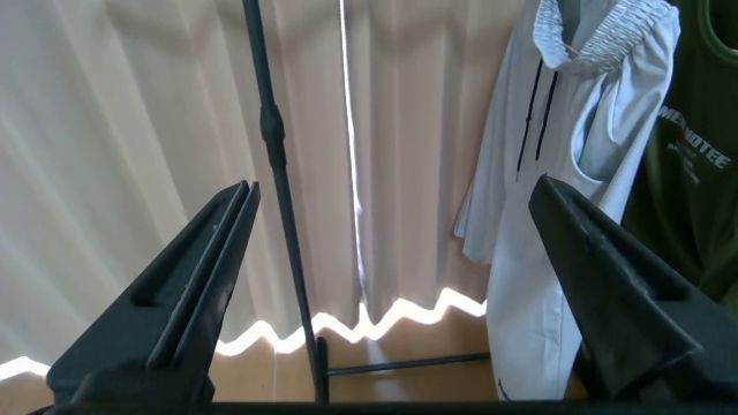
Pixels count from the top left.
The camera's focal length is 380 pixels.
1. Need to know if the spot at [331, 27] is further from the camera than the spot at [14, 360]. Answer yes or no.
No.
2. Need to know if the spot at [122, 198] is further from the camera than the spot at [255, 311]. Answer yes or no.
No.
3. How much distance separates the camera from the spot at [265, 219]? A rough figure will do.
Looks like 922 mm.
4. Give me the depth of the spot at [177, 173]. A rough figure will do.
Depth: 811 mm.
